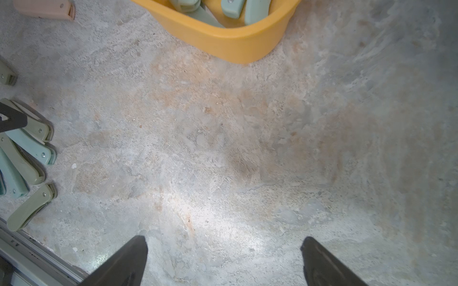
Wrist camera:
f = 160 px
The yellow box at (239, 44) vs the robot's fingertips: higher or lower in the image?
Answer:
higher
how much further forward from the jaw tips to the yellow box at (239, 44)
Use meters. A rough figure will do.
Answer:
0.08 m
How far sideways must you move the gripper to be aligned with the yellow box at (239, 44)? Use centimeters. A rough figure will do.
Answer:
1 cm to the right
